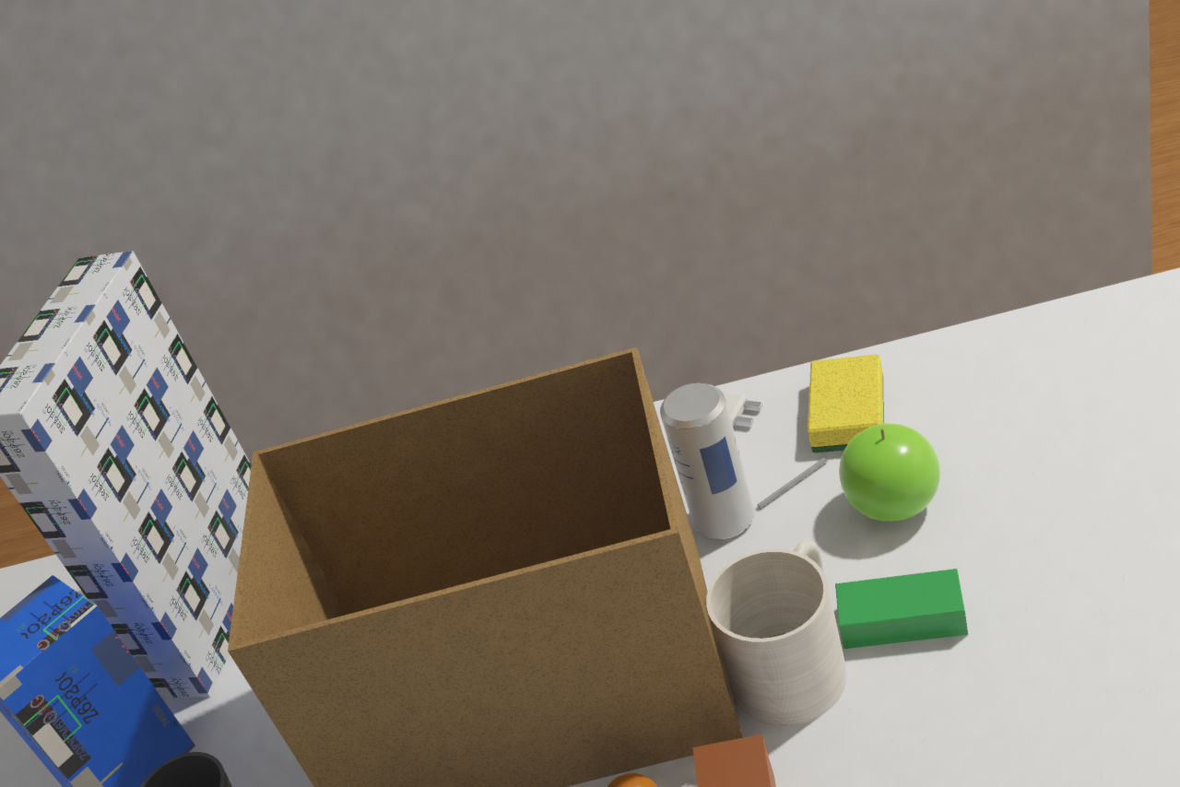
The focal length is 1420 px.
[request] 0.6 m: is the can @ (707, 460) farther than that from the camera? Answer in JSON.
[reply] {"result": true}
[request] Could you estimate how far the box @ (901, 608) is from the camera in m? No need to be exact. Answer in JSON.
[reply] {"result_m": 1.05}
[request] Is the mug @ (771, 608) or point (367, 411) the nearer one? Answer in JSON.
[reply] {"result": "mug @ (771, 608)"}
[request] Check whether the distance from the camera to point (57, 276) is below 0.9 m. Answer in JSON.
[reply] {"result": false}
